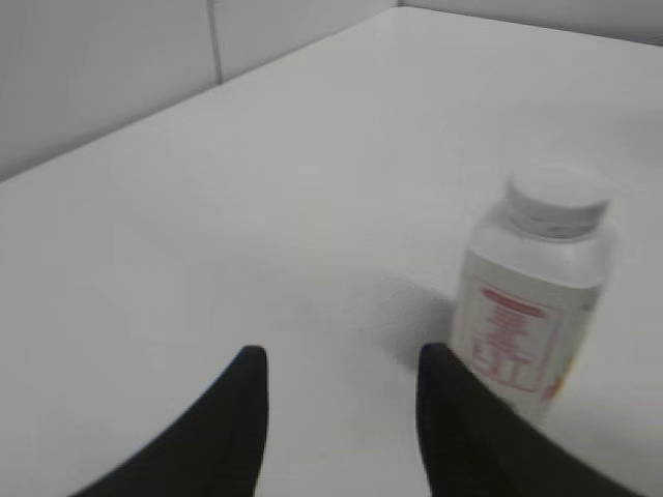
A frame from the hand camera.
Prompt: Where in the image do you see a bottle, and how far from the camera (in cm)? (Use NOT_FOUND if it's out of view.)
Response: x=534, y=300, 21 cm

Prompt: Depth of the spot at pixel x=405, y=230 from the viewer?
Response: About 37 cm

